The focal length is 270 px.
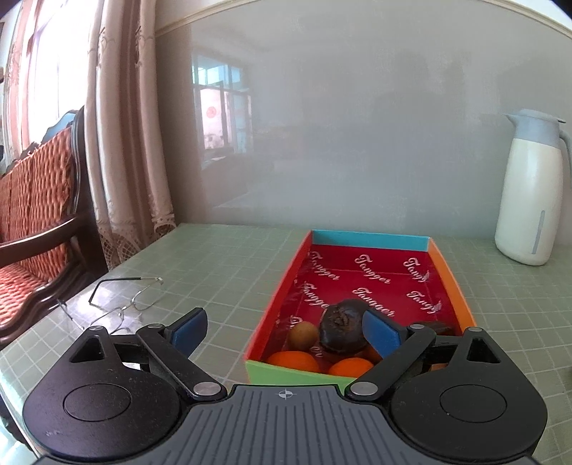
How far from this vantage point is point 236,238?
51.1 cm

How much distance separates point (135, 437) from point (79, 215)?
761 mm

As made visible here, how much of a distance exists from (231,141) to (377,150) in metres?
0.31

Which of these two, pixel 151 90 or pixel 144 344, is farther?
pixel 151 90

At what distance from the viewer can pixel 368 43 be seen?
1.280 feet

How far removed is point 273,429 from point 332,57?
566mm

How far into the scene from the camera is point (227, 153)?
1.875 feet

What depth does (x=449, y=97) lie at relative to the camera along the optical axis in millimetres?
382

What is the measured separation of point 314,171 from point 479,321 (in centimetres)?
41.0

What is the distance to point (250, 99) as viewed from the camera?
507mm

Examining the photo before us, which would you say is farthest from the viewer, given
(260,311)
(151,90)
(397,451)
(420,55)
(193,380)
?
(151,90)

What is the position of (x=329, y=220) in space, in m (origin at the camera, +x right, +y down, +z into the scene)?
(0.090, -0.058, 0.559)

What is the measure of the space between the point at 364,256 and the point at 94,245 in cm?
68.3

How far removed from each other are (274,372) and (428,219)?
1.533 feet

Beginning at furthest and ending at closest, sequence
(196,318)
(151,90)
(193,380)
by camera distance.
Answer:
(151,90) → (196,318) → (193,380)

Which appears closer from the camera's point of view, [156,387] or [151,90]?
[156,387]

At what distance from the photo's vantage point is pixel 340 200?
1.755 feet

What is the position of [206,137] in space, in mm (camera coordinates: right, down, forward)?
(-188, -259, 571)

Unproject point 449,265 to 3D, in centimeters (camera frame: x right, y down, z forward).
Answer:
(25.7, 2.8, 36.5)

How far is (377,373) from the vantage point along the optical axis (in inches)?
2.65

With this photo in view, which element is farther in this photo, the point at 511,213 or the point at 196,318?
the point at 511,213

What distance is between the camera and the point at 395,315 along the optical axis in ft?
0.90

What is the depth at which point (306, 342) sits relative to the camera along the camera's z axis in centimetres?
22.1
